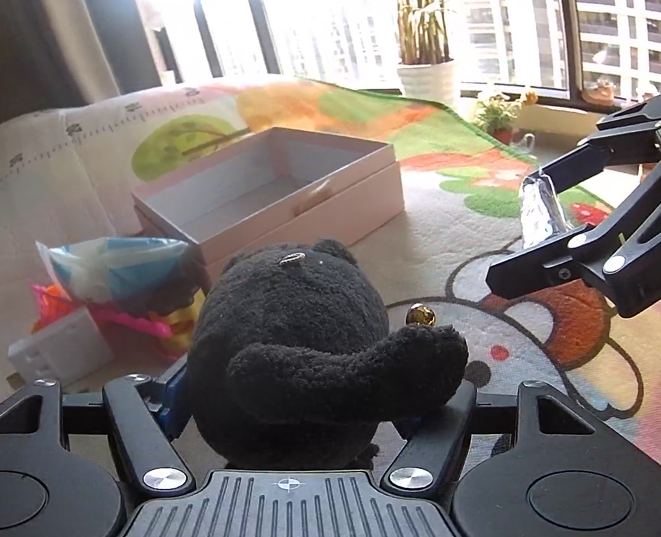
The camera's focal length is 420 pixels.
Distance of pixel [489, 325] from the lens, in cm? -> 25.1 centimetres.
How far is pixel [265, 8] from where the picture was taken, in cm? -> 244.8 centimetres.
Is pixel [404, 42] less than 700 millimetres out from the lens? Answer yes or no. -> No.
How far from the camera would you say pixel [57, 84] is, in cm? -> 75.2 centimetres.
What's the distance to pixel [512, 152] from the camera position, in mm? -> 510 millimetres.
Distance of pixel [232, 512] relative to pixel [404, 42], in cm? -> 195.5 centimetres.
